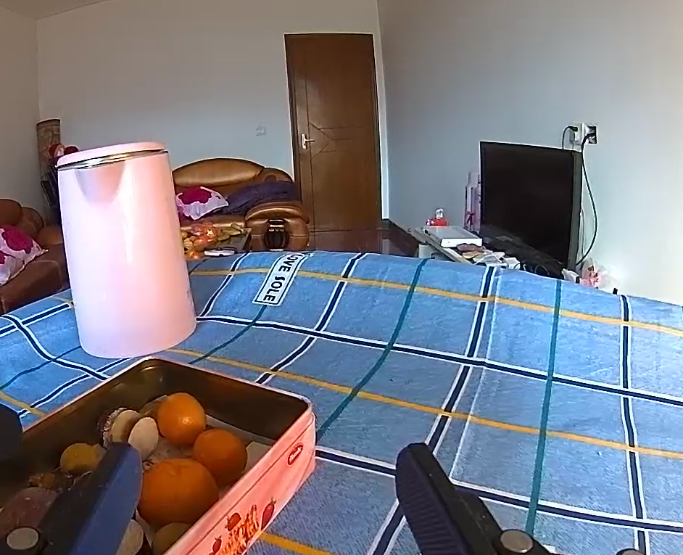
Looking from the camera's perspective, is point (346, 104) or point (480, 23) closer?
point (480, 23)

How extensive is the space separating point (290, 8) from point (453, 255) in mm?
3299

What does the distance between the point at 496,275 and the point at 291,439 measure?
312mm

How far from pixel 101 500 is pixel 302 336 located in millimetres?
369

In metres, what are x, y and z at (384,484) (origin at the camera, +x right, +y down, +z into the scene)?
(0.030, 0.124, 0.252)

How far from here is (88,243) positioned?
0.382 m

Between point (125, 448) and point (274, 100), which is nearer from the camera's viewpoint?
point (125, 448)

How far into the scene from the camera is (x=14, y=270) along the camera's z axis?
6.974 feet

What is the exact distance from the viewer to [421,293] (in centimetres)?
46.1

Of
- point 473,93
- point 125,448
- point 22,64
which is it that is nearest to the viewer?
point 125,448

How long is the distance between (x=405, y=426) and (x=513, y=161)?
5.879 feet

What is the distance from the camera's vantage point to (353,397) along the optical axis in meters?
0.347

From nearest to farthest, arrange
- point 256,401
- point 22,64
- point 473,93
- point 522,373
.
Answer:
point 256,401, point 522,373, point 473,93, point 22,64

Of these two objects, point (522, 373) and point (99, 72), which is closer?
point (522, 373)

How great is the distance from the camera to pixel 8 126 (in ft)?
10.117

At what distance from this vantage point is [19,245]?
236.6cm

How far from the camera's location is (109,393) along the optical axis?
11.11 inches

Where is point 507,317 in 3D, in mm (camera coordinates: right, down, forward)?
(164, 35, 417)

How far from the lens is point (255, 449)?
11.02 inches

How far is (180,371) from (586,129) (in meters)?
1.764

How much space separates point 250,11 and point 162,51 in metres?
0.945

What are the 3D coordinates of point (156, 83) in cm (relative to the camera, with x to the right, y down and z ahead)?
(-170.7, -195.7, 381.2)

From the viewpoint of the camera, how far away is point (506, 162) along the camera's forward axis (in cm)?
188.9
